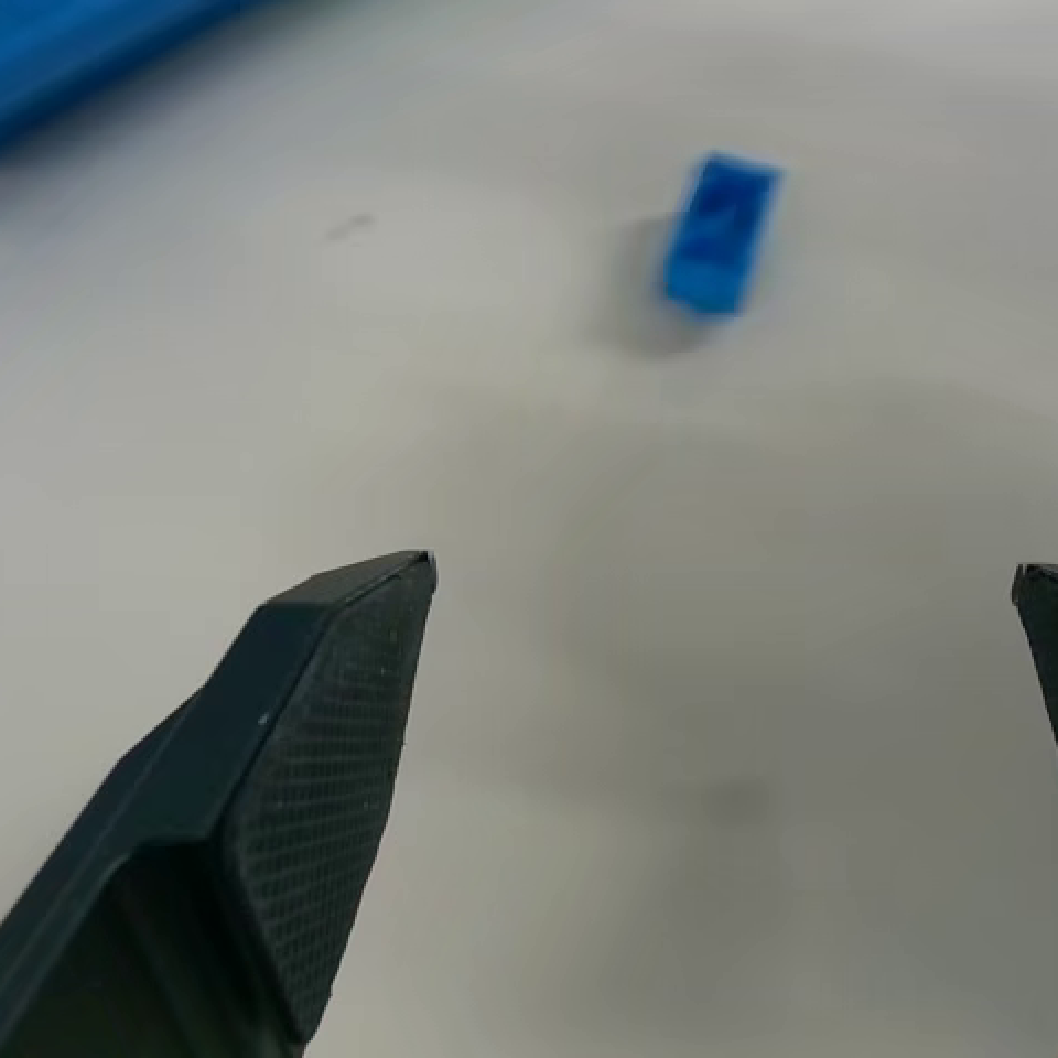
> Any idea how wide the small blue block seen at (710, 263) is?
The real-world width of the small blue block seen at (710, 263) is close to 0.016m.
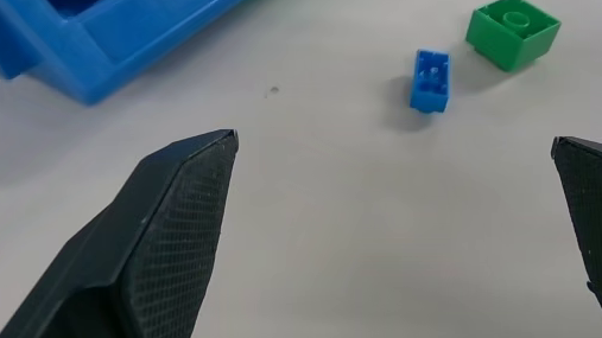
> Any idea how wide the small green studded plastic brick is?
The real-world width of the small green studded plastic brick is close to 0.040m.
